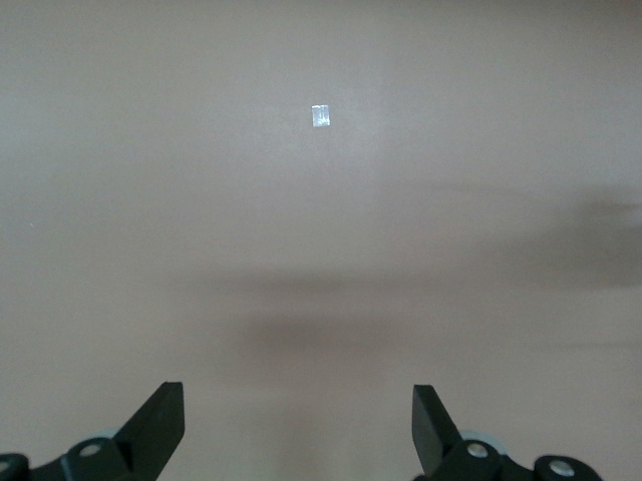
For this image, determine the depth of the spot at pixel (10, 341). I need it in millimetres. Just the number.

631

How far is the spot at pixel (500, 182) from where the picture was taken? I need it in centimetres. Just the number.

58.3

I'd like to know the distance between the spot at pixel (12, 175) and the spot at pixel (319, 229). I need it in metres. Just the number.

0.476

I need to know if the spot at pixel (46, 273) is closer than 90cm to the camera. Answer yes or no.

yes

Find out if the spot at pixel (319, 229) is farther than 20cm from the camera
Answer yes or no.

yes

